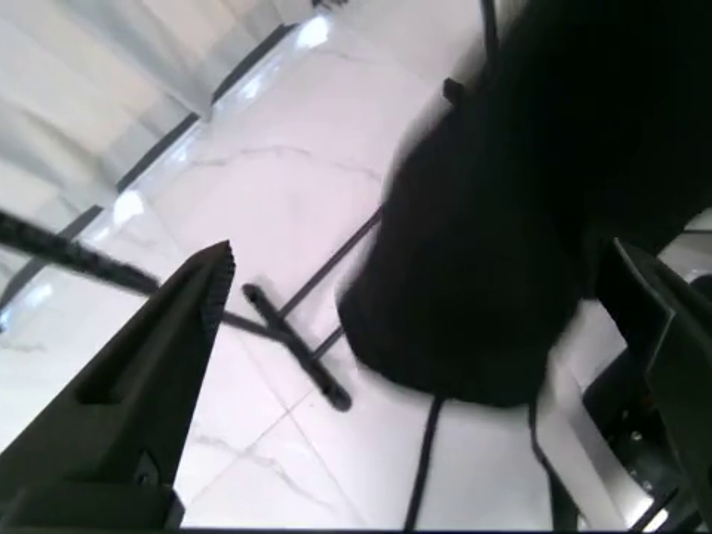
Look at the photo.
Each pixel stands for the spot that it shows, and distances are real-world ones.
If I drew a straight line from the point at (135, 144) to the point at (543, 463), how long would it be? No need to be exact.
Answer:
137cm.
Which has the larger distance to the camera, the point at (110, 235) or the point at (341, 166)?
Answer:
The point at (110, 235).
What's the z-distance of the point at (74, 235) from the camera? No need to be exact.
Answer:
149cm.
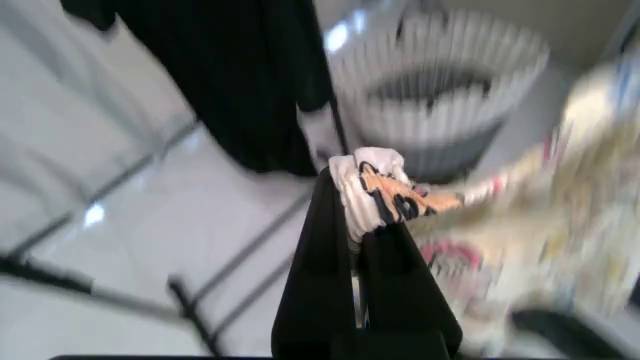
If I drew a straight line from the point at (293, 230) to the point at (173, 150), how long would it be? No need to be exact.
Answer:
74cm.
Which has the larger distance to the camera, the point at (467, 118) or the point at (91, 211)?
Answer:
The point at (91, 211).
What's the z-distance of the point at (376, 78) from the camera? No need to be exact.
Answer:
99cm.
